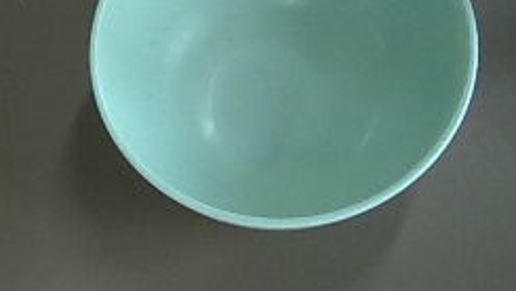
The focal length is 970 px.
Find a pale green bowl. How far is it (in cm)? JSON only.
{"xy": [281, 60], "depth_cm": 39.0}
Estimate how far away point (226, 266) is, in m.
0.377
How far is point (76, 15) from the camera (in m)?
0.424
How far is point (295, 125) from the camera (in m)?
0.382
